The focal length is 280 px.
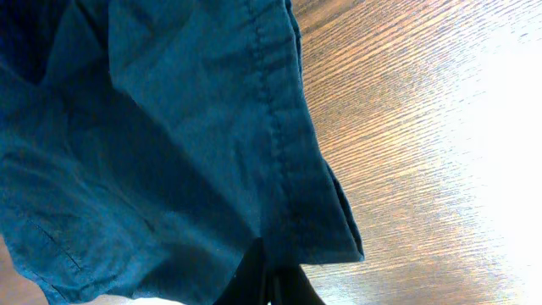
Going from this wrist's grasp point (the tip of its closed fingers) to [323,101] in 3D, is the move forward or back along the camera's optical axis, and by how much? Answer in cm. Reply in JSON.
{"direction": "forward", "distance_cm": 7.8}

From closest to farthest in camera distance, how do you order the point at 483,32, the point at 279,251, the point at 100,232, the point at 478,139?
the point at 279,251 → the point at 483,32 → the point at 478,139 → the point at 100,232

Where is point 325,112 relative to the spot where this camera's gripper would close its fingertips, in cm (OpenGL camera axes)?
(3.7, 6.0, -8.1)

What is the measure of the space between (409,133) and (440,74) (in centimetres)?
3.6

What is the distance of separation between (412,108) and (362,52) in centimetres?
4.4

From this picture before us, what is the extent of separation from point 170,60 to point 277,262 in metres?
0.15

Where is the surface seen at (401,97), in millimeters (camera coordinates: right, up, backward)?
(77, 31, -159)

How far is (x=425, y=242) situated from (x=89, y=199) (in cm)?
29.6

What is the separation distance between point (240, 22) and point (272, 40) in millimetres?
23

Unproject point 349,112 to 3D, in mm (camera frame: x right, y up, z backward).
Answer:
(50, 24, -171)

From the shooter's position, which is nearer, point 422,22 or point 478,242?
point 422,22

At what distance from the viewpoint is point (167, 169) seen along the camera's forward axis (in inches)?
8.70

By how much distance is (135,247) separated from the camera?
0.27 m

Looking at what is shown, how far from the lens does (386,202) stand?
0.19 meters

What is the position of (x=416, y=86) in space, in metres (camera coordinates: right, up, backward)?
(0.083, 0.036, -0.154)

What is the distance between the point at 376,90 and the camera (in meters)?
0.16

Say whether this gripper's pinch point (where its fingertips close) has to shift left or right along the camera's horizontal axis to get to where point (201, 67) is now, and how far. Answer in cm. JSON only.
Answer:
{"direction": "left", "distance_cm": 4.3}

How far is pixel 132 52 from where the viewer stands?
0.19m

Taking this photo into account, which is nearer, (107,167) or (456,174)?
(456,174)

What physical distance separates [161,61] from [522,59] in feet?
0.67

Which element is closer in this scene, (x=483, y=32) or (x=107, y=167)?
(x=483, y=32)

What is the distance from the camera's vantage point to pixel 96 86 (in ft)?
0.72

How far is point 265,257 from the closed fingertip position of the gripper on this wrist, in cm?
1.9

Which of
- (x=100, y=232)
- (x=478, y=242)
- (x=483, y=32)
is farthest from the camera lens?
(x=100, y=232)

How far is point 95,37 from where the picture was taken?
0.655 feet

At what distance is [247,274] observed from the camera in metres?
0.07

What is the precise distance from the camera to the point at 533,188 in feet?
0.52
